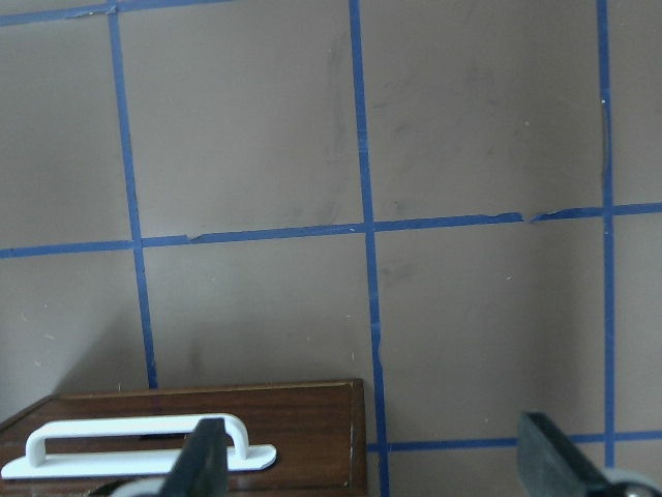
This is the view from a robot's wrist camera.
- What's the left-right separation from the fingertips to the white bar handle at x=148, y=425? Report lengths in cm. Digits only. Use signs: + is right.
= -15.4
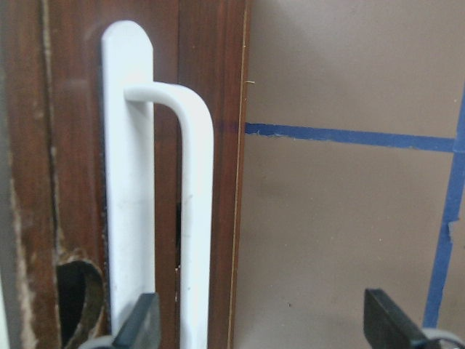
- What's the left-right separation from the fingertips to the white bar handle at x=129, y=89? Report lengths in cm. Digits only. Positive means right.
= -5.0
